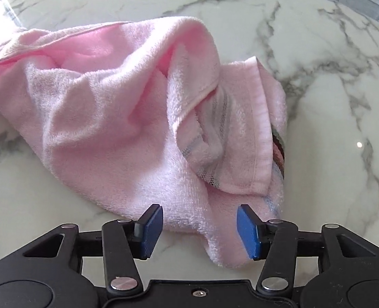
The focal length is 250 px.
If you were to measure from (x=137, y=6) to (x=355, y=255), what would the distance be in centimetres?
37.6

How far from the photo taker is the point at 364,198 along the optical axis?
0.708ft

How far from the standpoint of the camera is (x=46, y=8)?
341 mm

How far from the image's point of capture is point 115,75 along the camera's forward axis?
0.181 m

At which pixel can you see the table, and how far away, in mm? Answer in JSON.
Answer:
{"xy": [339, 88], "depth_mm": 261}

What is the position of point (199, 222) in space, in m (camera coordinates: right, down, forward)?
(0.006, 0.046, 0.171)

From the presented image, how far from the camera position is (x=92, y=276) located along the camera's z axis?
201 millimetres

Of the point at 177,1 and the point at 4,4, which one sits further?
the point at 4,4

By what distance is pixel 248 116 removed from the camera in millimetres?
203

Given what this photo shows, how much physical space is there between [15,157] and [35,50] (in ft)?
0.398

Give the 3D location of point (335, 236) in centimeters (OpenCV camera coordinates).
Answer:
(5.2, 3.0, 7.8)

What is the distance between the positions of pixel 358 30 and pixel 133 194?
38.9cm

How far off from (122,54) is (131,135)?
0.077m

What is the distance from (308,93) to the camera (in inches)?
10.21

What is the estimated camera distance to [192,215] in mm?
174

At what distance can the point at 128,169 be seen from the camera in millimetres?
203

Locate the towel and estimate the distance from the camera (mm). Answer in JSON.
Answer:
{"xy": [120, 109], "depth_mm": 183}

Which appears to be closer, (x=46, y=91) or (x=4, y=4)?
(x=46, y=91)
